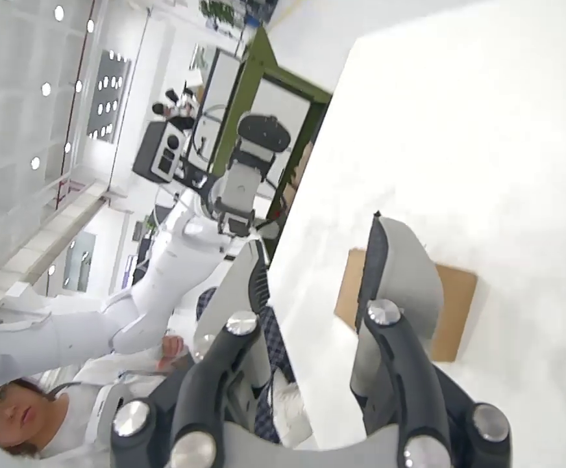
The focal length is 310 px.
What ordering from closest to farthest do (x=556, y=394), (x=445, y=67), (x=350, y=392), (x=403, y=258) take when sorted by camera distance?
(x=403, y=258) < (x=556, y=394) < (x=445, y=67) < (x=350, y=392)

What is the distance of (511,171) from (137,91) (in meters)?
7.116

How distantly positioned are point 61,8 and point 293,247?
6.759m

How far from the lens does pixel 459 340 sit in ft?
0.830

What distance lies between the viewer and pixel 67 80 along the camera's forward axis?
18.999 feet

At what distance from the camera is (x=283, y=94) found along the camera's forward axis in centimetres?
117.9

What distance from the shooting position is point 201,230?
19.40 inches

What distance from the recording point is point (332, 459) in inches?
2.13

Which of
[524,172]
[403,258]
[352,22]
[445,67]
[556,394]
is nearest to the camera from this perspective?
[403,258]

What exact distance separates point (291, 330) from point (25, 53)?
6219 mm

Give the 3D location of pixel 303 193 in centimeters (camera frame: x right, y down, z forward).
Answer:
(4.3, -8.9, 69.9)

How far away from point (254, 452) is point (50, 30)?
6913mm

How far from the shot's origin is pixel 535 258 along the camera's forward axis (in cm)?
20.7

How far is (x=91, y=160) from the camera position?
21.168ft

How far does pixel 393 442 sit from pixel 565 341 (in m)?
0.206

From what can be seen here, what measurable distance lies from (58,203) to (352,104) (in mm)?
7059

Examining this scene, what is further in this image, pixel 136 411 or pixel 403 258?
pixel 403 258

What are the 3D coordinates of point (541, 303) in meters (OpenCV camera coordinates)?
(0.186, 0.050, 0.196)

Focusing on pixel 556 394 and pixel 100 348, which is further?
pixel 100 348

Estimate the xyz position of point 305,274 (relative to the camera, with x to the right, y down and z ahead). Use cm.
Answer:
(4.0, 7.8, 58.7)

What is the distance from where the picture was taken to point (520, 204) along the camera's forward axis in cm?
22.8

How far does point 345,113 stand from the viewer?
58.3 cm

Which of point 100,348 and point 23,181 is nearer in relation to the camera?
point 100,348
